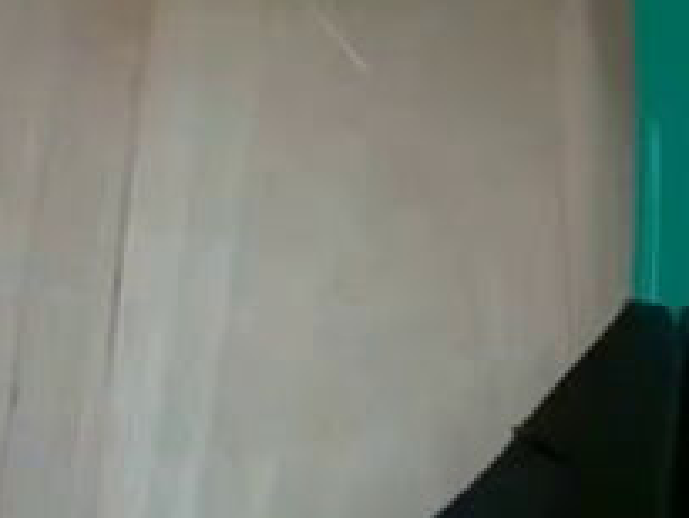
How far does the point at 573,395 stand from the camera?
82 mm

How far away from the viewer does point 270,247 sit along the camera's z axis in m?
0.138

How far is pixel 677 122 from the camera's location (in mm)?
125

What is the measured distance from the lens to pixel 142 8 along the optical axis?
14.9 cm

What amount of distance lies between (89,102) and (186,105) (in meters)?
0.012

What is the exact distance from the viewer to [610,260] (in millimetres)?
133

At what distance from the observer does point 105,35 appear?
14.8 cm

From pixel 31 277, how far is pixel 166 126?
0.080 ft

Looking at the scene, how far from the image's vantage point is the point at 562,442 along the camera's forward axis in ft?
0.246

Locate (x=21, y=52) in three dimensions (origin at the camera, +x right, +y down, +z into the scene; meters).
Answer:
(-0.041, -0.027, 0.148)

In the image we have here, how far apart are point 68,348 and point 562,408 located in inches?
2.94

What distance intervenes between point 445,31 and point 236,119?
0.030m

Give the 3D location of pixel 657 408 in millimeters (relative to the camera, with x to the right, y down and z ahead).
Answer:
(24, 11, 81)

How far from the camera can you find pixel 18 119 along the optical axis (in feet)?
0.478

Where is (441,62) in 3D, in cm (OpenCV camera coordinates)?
(1.3, -2.6, 14.3)

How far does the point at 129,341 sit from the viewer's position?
0.136 m
